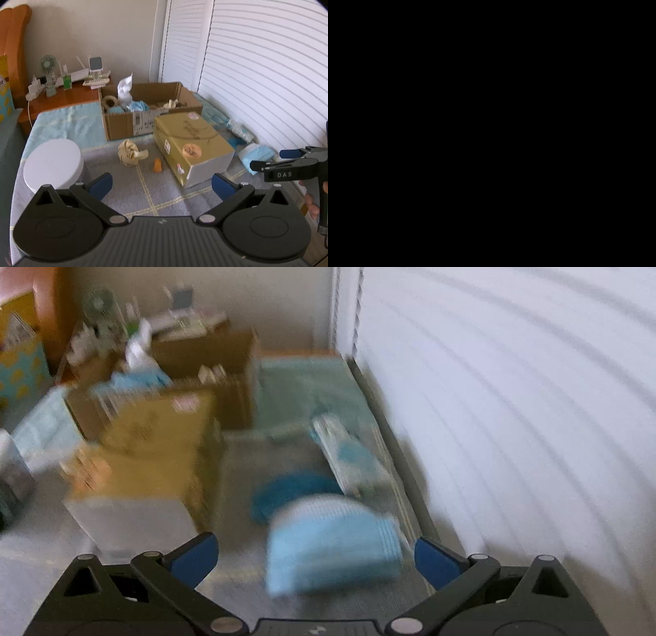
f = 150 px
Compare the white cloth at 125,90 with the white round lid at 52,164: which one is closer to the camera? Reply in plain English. The white round lid is the nearer one.
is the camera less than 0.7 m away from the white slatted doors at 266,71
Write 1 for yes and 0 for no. 1
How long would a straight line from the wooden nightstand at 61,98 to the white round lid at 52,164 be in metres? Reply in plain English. 0.553 m
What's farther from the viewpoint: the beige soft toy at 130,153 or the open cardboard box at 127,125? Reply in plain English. The open cardboard box lies farther out.
